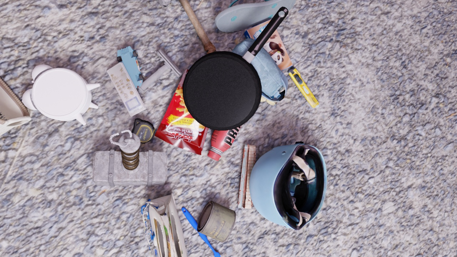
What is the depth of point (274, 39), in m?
0.949
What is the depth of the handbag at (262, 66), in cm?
89.2
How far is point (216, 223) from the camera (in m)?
0.849
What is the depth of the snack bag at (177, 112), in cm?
90.5
